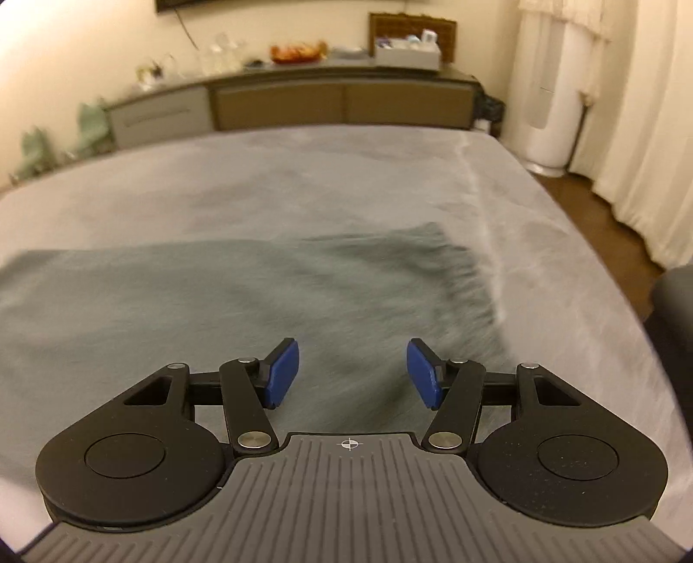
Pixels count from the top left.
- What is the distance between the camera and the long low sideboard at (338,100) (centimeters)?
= 113.8
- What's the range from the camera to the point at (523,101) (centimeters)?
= 112.8
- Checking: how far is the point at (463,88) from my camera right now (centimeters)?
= 108.3
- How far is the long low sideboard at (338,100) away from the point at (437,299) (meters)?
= 1.165
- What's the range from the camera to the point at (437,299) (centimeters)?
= 23.6
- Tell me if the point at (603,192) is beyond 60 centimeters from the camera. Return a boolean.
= True
